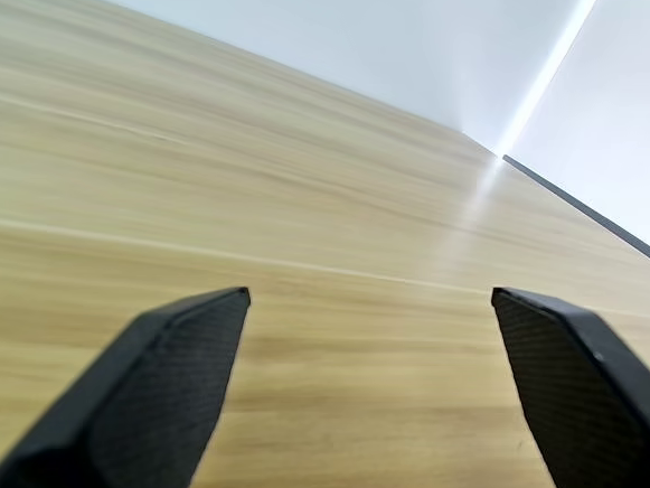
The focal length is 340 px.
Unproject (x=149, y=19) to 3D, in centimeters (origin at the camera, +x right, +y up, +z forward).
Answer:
(-25.5, 32.5, 52.8)

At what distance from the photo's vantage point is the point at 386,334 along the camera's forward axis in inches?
6.15

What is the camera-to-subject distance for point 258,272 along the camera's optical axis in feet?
0.54

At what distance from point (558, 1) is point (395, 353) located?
0.78m

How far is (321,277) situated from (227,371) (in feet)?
0.31

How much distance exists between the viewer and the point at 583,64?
0.64 meters

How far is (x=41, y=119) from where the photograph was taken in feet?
0.68

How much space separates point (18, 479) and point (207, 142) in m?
0.25

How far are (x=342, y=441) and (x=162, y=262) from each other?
10.3cm

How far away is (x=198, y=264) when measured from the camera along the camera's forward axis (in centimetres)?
15.5

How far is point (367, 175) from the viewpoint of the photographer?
0.32 meters

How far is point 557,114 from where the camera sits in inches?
26.48

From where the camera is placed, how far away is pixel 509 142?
755 mm

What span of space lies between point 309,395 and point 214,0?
1.961ft

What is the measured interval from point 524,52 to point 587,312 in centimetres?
77.9

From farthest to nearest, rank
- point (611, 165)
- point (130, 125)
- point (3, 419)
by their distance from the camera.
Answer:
point (611, 165), point (130, 125), point (3, 419)

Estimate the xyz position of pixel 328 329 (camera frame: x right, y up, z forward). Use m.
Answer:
(0.002, -0.038, 0.148)

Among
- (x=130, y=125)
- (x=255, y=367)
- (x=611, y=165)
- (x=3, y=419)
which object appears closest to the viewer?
(x=3, y=419)

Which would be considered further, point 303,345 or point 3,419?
point 303,345

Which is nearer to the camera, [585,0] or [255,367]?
[255,367]

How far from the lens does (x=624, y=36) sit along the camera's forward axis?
583 mm

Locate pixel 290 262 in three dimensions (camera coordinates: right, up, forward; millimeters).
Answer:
(-18, -10, 177)

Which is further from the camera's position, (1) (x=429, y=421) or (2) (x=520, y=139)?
(2) (x=520, y=139)
